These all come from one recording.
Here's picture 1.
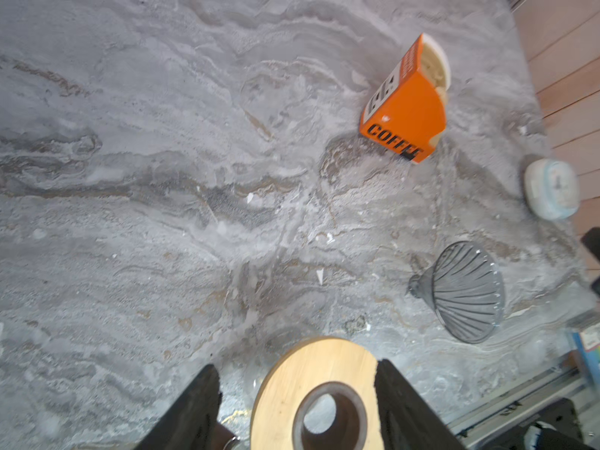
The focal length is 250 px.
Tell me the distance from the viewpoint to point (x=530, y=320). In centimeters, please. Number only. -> 43.2
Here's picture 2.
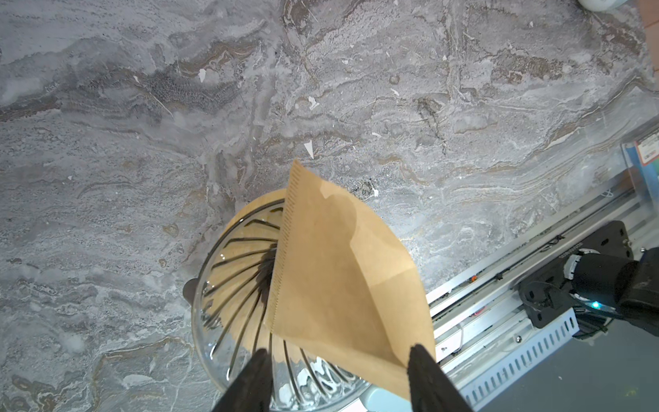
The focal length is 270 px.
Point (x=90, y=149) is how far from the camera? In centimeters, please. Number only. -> 27.5
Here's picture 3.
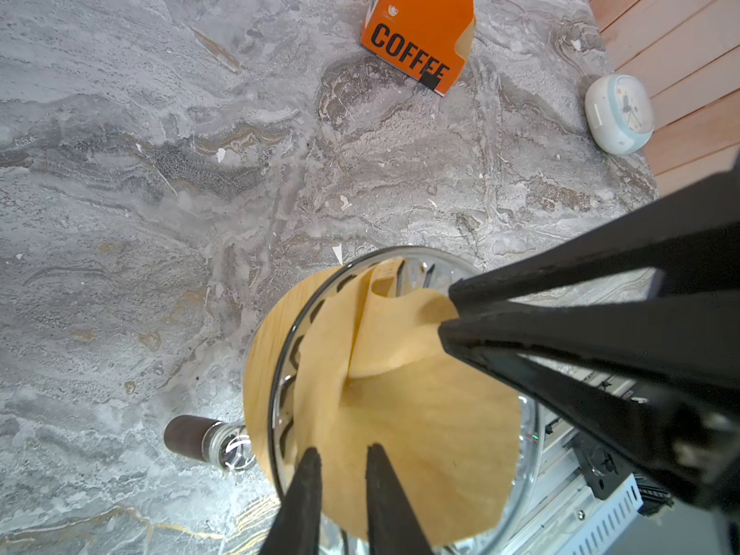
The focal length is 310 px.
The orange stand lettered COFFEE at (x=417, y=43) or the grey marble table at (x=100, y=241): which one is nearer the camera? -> grey marble table
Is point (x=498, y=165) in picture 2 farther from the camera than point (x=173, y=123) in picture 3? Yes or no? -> Yes
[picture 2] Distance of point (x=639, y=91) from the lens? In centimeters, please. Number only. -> 39.8
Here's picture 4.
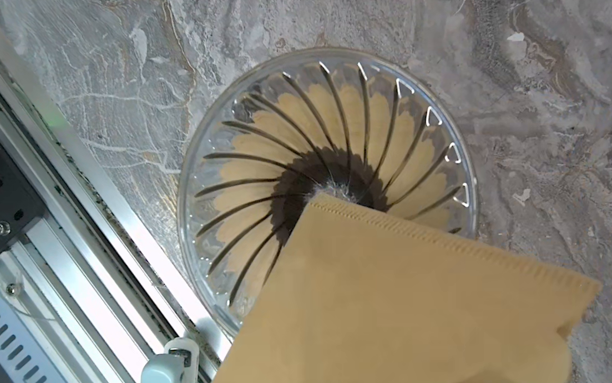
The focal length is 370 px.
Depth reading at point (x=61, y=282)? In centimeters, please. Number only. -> 32.6
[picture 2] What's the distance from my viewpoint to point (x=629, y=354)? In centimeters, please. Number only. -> 40.9
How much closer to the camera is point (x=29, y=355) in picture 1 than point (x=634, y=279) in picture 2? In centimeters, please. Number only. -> 5.9
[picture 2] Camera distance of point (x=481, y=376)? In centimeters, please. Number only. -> 36.1
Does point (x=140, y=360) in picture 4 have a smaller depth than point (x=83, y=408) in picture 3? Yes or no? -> No
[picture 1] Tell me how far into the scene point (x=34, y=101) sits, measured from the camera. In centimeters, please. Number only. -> 27.1
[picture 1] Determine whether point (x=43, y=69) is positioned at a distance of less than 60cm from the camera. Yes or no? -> Yes
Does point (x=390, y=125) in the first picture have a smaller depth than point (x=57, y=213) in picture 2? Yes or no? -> No
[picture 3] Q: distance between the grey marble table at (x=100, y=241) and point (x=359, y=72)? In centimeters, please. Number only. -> 28.9
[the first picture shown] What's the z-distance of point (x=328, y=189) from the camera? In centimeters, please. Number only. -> 35.8
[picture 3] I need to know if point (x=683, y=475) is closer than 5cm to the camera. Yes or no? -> No
